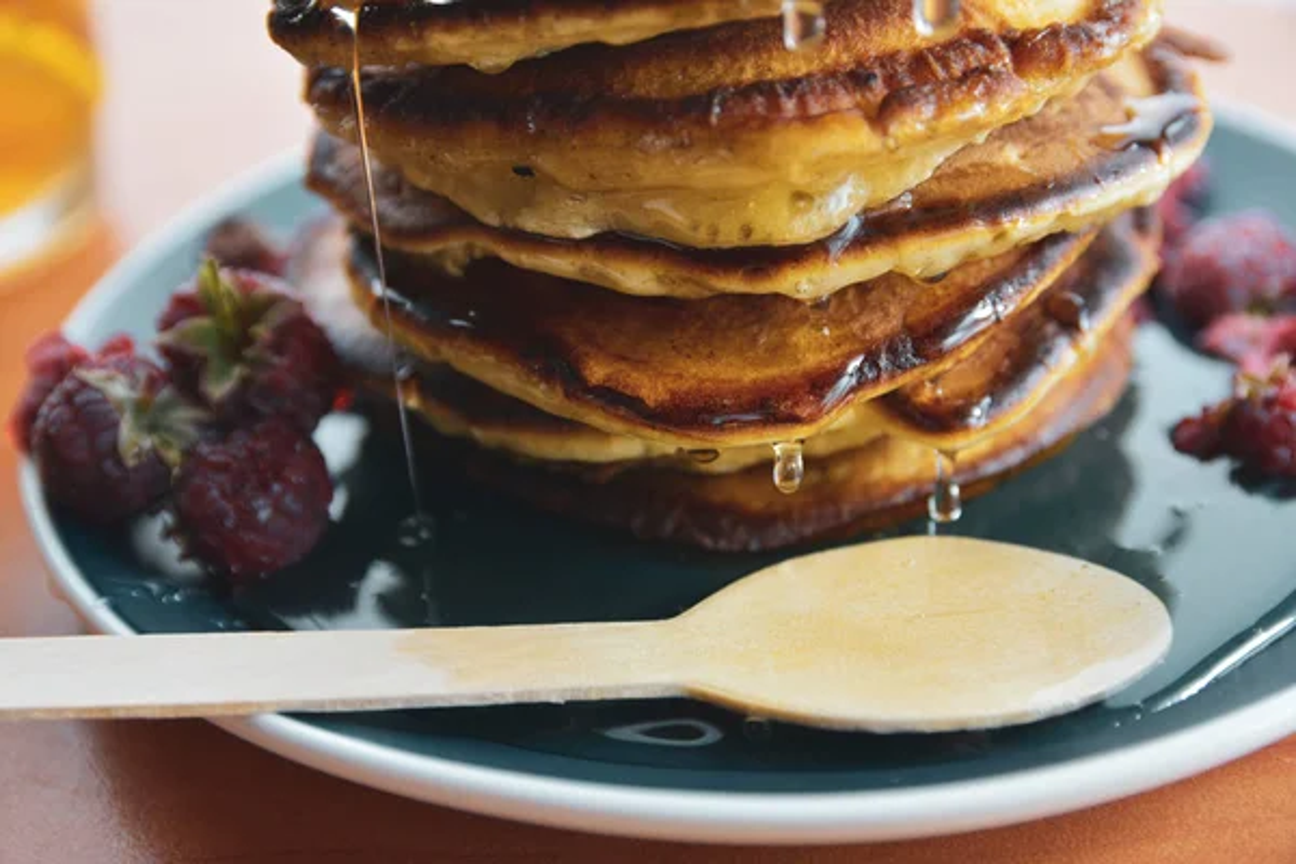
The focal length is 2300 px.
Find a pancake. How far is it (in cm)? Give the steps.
Position in the image: (871, 245)
Edges: (359, 225), (1195, 154)
Apparent span = sqrt((1195 - 359)**2 + (225 - 154)**2) = 839 px
Actual span ~ 9.2 cm
Depth = focal length * actual span / apparent span = 2300 * 9.2 / 839 = 25.2 cm
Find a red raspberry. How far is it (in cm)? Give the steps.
Position in the image: (249, 351)
Edges: (171, 301), (331, 402)
Apparent span = sqrt((331 - 171)**2 + (402 - 301)**2) = 189 px
Actual span ~ 2.3 cm
Depth = focal length * actual span / apparent span = 2300 * 2.3 / 189 = 28.0 cm
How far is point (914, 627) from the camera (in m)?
0.240
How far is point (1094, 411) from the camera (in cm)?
28.3
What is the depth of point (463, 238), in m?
0.259
